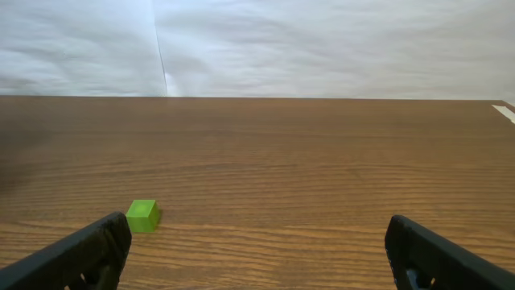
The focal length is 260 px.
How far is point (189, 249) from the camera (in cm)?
28.3
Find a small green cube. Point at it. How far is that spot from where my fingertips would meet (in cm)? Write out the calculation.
Where the fingertips would meet: at (257, 228), depth ≈ 9.9 cm
Small green cube: at (142, 214), depth ≈ 28.8 cm
Ahead = object depth − fingertip depth = 28.8 − 9.9 = 18.9 cm
Right of the fingertips ≈ -12.6 cm
Down from the fingertips ≈ 4.3 cm
Distance = √(ahead² + right² + down²) = √(18.9² + (-12.6)² + 4.3²) = 23.1 cm
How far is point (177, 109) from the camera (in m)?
0.58
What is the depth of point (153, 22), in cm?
54.7
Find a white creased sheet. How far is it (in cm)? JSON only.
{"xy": [79, 49], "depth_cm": 58.4}
